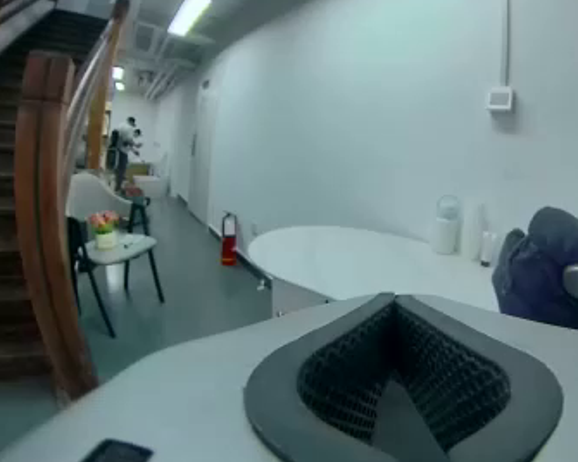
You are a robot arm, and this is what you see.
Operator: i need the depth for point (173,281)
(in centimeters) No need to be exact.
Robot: Roughly 214 centimeters from the viewpoint.
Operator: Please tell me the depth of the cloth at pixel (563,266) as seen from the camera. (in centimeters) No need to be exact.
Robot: 13 centimeters.
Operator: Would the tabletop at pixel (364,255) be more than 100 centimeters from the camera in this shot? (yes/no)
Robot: no
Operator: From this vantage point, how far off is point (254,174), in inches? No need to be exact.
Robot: Point (254,174) sits about 85 inches away.
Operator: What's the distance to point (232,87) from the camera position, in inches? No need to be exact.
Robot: It's 99 inches away.
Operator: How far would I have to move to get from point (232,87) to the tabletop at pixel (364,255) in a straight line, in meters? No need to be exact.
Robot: Around 2.42 meters, point to point.
